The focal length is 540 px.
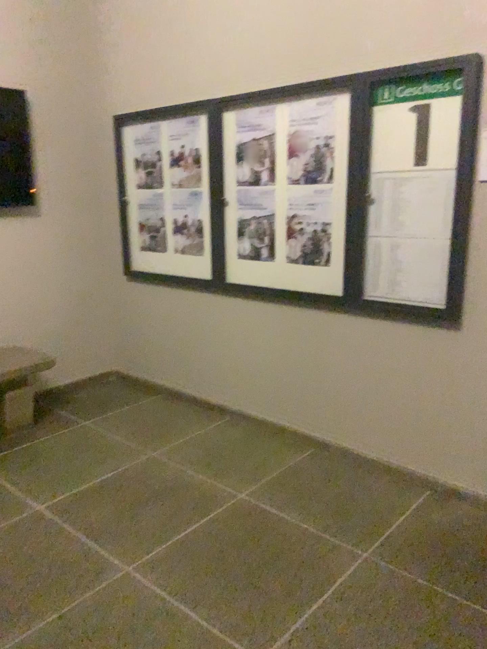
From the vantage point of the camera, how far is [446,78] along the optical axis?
7.65ft

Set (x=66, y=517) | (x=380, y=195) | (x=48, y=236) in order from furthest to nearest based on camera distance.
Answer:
(x=48, y=236)
(x=380, y=195)
(x=66, y=517)

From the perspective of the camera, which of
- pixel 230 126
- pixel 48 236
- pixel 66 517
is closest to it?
pixel 66 517

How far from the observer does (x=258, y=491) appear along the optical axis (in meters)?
2.63

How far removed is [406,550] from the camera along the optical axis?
2.21 metres

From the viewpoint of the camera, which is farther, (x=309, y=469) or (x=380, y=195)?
(x=309, y=469)

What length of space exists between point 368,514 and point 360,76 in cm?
205

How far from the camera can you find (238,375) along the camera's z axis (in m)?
3.52

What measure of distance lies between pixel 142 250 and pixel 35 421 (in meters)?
1.39

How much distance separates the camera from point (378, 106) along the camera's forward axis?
8.34 feet

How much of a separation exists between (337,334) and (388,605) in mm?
1401

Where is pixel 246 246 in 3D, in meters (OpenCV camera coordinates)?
(0.02, -0.44, 3.30)

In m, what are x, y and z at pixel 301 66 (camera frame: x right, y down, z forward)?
(0.31, -1.31, 2.81)

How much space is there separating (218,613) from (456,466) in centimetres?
137

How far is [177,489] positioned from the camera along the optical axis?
2.66m

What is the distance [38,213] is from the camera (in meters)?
3.70

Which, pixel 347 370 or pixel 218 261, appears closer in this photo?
pixel 347 370

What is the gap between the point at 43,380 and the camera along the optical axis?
12.9 ft

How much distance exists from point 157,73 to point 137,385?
7.24 feet

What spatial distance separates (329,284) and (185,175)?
1281mm

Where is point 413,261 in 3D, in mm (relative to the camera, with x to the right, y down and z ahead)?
(819, -269, 2576)

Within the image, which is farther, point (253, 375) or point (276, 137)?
point (253, 375)

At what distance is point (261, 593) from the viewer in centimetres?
198
